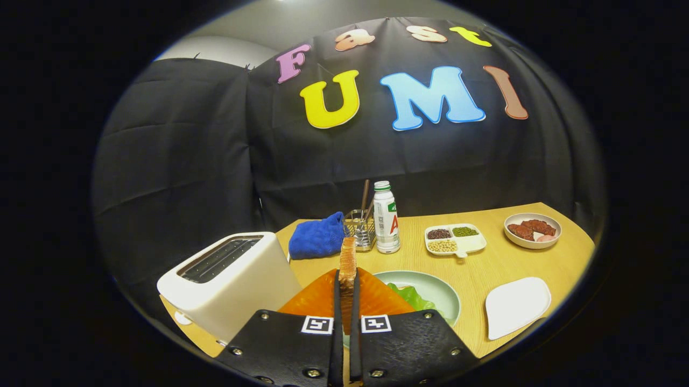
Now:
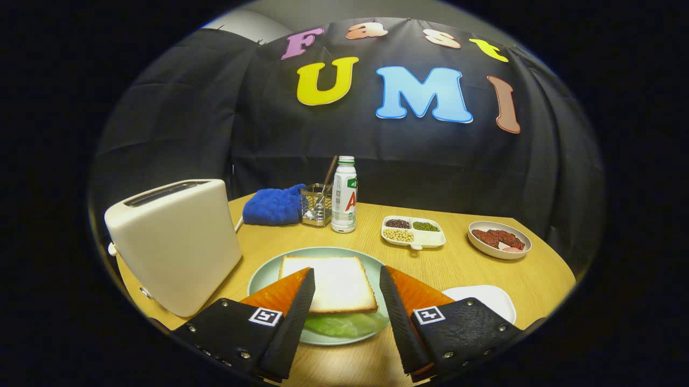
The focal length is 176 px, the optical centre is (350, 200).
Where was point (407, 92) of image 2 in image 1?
[417, 99]
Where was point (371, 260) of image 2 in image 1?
[423, 277]
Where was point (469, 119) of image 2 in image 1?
[482, 116]
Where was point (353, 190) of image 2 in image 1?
[394, 213]
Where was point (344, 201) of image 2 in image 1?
[388, 225]
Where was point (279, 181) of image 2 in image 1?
[312, 208]
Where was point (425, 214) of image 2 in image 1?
[461, 217]
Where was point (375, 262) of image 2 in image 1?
[427, 277]
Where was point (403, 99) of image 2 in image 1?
[416, 107]
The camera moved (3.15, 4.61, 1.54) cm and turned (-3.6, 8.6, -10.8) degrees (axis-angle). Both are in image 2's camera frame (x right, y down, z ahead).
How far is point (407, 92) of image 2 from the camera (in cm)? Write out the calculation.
Match in image 1: (417, 99)
Lens distortion: too large to triangulate
Estimated depth ≈ 51.3 cm
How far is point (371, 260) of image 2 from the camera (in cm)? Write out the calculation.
Match in image 1: (423, 277)
Lens distortion: too large to triangulate
Estimated depth ≈ 26.8 cm
